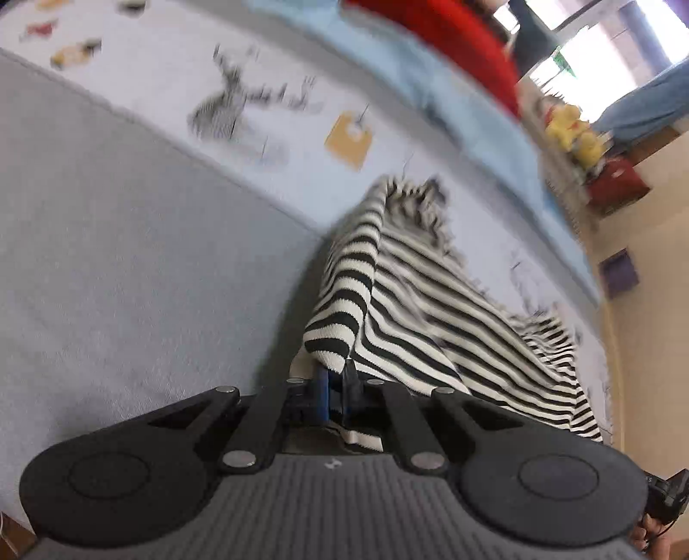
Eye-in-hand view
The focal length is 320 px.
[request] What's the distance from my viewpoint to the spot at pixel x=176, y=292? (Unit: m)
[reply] Approximately 0.212 metres.
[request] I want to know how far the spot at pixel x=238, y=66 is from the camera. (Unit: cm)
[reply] About 34.0 centimetres from the camera.
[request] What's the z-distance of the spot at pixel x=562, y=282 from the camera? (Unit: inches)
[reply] 28.9 inches, roughly.
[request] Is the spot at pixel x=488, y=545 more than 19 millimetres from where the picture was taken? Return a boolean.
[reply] True
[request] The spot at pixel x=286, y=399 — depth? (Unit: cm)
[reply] 9.2 centimetres.
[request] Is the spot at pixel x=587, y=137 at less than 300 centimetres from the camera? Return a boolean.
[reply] True
